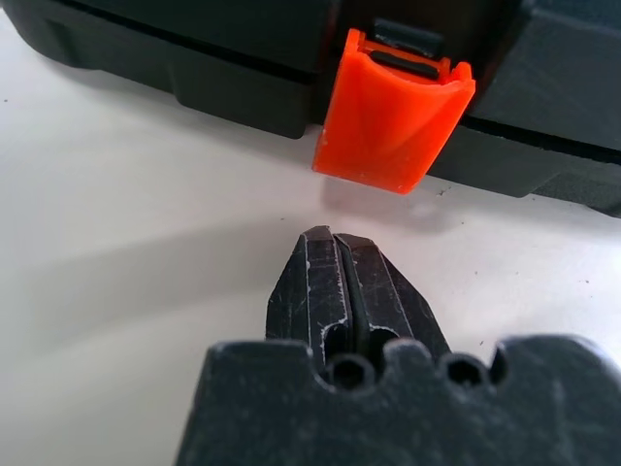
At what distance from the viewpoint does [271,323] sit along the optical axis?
0.068 m

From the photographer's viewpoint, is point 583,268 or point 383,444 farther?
point 583,268

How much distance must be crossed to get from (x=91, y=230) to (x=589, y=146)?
0.137m

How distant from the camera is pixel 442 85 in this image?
7.4 cm

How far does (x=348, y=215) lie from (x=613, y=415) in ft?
0.261

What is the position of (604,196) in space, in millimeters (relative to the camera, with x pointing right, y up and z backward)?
(93, 11, -117)

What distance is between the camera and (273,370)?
2.24 inches

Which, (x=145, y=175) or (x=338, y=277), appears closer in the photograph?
(x=338, y=277)

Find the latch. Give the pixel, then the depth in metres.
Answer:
(393, 108), 0.077 metres

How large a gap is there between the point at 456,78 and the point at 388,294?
4.7 cm

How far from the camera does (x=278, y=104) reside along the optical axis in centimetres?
11.1

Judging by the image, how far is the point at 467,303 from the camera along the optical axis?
11.0 centimetres

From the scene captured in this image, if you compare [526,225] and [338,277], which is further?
[526,225]

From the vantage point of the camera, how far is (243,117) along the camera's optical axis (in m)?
0.121

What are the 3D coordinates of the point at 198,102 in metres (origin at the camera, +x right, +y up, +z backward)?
(-0.034, 0.041, -0.119)

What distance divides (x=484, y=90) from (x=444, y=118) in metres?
0.015

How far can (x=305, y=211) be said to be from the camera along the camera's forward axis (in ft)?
0.385

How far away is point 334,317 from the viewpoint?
0.211 ft
